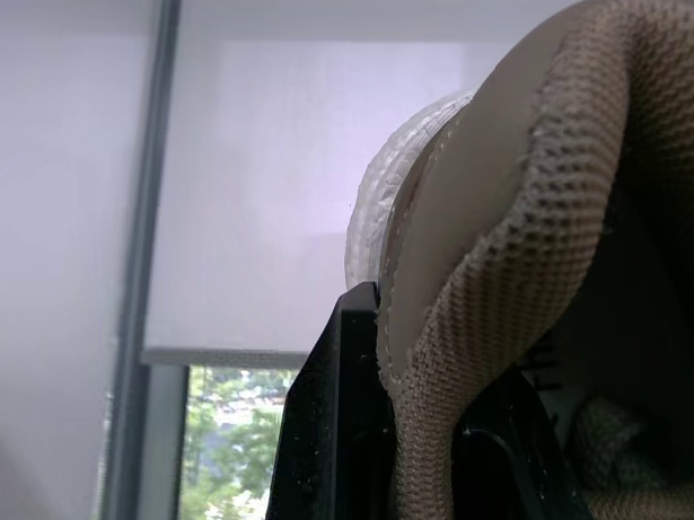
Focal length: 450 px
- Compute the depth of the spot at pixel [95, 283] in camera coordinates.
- 715 millimetres
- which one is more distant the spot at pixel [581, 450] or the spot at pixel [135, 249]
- the spot at pixel [135, 249]
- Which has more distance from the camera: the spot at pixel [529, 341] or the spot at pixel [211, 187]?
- the spot at pixel [211, 187]
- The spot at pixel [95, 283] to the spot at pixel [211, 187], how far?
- 243 millimetres
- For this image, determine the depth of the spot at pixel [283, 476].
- 55 millimetres
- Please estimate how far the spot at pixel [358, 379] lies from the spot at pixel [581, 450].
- 49 millimetres
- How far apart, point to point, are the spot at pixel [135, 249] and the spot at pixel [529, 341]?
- 799 millimetres
